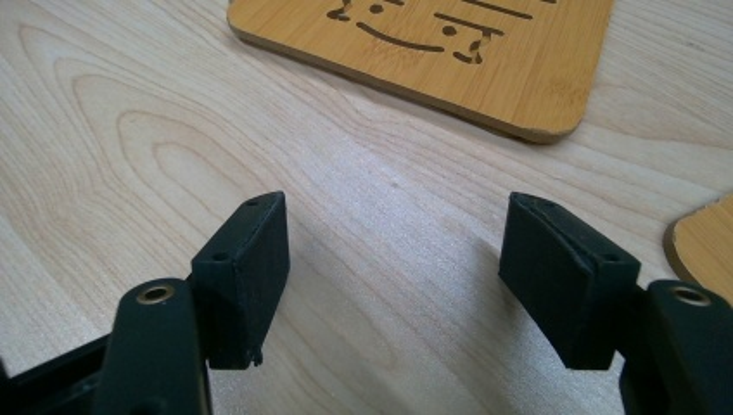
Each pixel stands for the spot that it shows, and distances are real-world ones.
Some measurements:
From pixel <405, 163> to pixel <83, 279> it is 0.102 m.
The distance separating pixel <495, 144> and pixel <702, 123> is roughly 0.077 m.
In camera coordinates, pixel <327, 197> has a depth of 0.119 m.
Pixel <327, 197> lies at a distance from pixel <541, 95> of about 0.083 m.
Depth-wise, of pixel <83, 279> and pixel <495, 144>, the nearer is pixel <83, 279>.
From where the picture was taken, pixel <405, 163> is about 0.125 m away.
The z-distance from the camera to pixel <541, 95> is 0.131 m.
